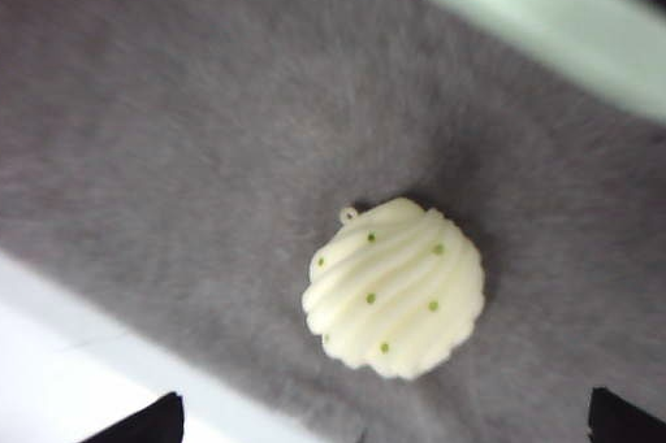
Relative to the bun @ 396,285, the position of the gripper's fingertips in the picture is lower.
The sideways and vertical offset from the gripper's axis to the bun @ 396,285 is 0.2cm to the right and 0.6cm up.
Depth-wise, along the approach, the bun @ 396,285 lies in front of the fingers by 5.4cm.
